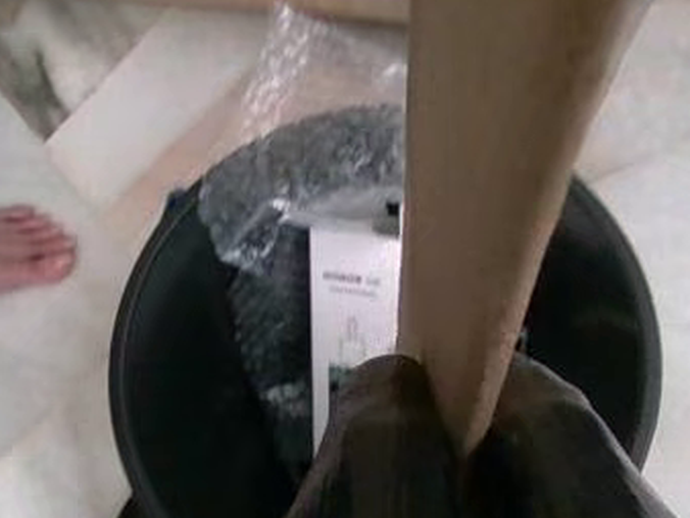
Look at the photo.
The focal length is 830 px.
Prompt: camera to the surface at (211, 233) longer than camera to the surface at (162, 98)? Answer in JSON.
Response: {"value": false}

Prompt: which one is more distant the surface at (588, 229) or the surface at (45, 319)
Answer in JSON.
Response: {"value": "surface at (45, 319)"}

Prompt: Tell me if the surface at (658, 237) is farther away than the surface at (292, 427). Answer in JSON.
Response: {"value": true}

Prompt: From the camera's point of view, is the surface at (162, 245) more than 380 mm away? Answer in JSON.
Response: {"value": true}

Prompt: Estimate the true distance between the surface at (211, 233) and the surface at (588, 229). Answer in millimetres. Answer in JSON.
Response: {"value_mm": 222}

